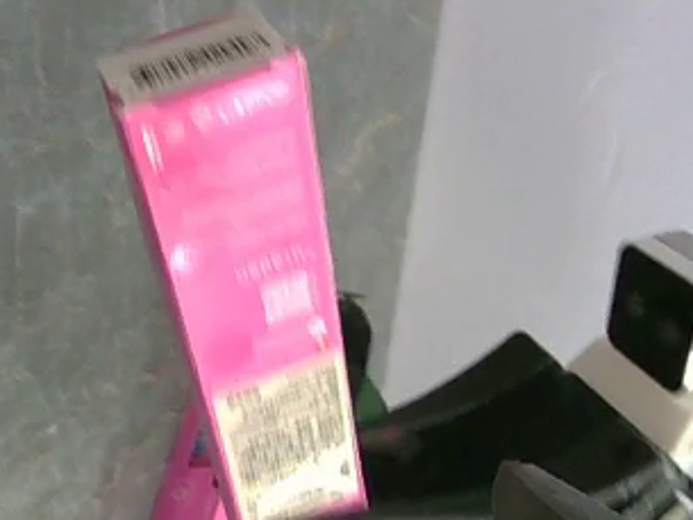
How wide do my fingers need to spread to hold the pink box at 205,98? I'd estimate 0.038 meters.
